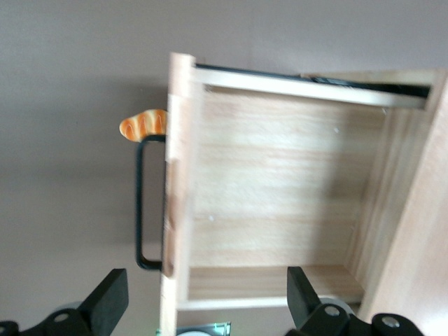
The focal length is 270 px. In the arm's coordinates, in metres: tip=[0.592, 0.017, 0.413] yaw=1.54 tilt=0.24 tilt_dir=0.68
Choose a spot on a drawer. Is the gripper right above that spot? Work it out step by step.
Drawer: at (279, 204)
Going straight down, the gripper lands at: (193, 177)
Gap right in the image: about 0.125 m
Gap up in the image: about -0.074 m
Image right, in the arm's axes = (cos(yaw), sin(yaw)) = (cos(1.54), sin(1.54)) = (0.031, 1.000)
Image up, in the arm's axes = (-sin(yaw), cos(yaw)) = (-1.000, 0.031)
Move = gap right * image right + gap up * image up = 0.125 * (0.031, 1.000) + (-0.074) * (-1.000, 0.031) = (0.078, 0.123) m
Goal = tip + move = (0.592, 0.017) + (0.078, 0.123) = (0.670, 0.140) m
Distance to move = sqrt(0.078^2 + 0.123^2) = 0.146 m
Lined up (within 0.02 m)? 0.146 >= 0.02, so no
